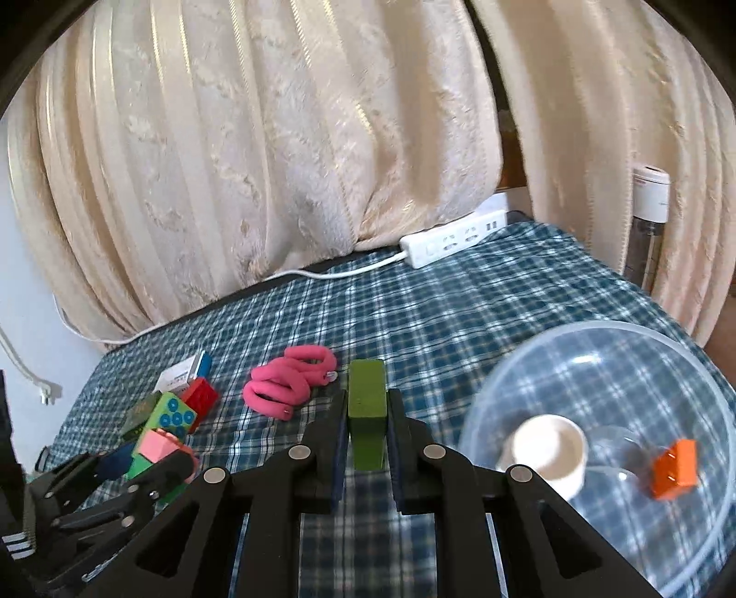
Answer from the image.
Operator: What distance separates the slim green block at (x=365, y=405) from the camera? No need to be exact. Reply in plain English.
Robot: From where the picture was taken, the slim green block at (x=365, y=405) is about 11cm away.
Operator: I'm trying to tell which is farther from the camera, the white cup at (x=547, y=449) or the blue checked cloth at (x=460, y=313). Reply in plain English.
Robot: Of the pair the white cup at (x=547, y=449) and the blue checked cloth at (x=460, y=313), the one farther out is the blue checked cloth.
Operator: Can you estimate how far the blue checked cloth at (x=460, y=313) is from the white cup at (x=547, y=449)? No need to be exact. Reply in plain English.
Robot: The blue checked cloth at (x=460, y=313) lies at a distance from the white cup at (x=547, y=449) of about 18cm.
